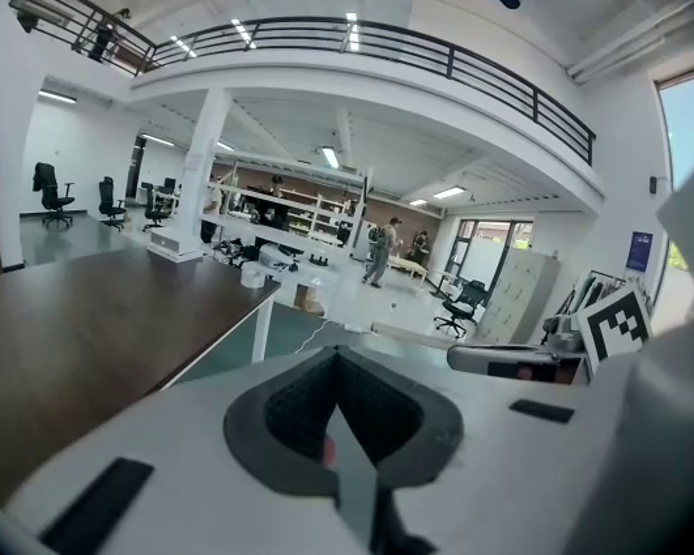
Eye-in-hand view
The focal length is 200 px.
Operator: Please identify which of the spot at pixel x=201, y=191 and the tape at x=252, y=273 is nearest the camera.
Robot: the tape at x=252, y=273
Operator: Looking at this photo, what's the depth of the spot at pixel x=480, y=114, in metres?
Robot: 1.441 m
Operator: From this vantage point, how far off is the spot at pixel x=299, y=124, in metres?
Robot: 2.928 m
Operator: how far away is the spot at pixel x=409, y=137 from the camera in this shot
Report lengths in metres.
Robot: 2.562 m
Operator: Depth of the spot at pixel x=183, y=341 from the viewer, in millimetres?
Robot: 414 mm
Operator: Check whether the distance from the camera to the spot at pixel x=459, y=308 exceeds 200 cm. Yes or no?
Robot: yes
